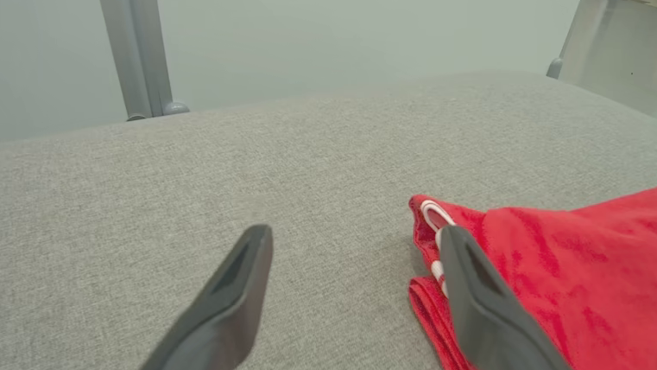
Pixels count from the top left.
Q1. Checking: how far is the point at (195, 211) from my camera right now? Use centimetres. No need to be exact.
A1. About 24 cm

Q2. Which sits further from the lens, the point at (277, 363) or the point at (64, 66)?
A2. The point at (64, 66)

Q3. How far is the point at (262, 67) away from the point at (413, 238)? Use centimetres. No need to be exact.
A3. About 53 cm

